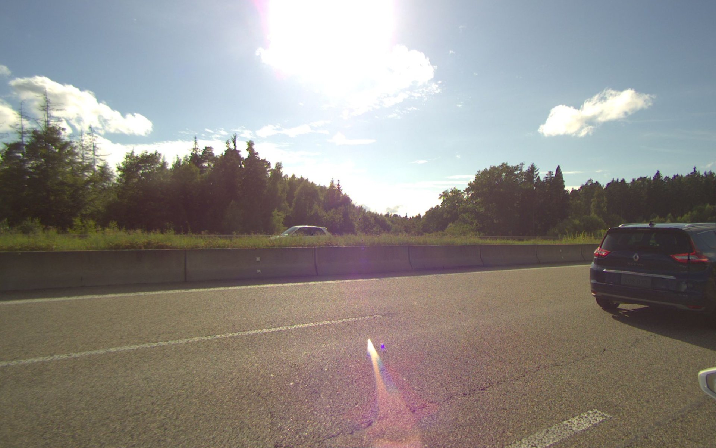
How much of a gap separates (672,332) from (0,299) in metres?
10.5

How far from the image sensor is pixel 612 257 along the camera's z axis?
492 cm

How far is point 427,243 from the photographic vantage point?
13253mm

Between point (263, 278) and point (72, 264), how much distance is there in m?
4.08

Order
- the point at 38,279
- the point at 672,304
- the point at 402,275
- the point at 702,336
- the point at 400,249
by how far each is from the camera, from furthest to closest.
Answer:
the point at 400,249 > the point at 402,275 > the point at 38,279 > the point at 702,336 > the point at 672,304

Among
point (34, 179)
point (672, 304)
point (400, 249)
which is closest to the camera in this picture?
point (672, 304)

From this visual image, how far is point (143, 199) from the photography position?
58468 millimetres

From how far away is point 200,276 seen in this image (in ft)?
30.1

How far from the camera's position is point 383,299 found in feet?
23.5

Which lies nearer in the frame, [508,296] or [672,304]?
[672,304]

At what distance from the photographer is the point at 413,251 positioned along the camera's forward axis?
12.9 metres

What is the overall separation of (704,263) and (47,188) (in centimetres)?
6835

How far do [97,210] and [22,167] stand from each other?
31.9 ft

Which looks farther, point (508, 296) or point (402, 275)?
point (402, 275)

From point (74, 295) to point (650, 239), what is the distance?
9468 mm

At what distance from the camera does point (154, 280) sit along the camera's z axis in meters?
8.63

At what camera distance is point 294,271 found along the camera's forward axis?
1044 centimetres

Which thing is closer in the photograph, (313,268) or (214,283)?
(214,283)

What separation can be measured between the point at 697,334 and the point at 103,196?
77767 mm

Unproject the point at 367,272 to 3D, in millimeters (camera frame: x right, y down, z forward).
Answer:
(216, 1328, 11115)

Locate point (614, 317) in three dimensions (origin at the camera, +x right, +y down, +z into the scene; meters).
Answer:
(3.32, 1.15, 4.81)

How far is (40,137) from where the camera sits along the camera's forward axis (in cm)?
5302

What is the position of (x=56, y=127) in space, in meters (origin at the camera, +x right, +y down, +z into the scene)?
(-44.62, -14.06, 53.91)
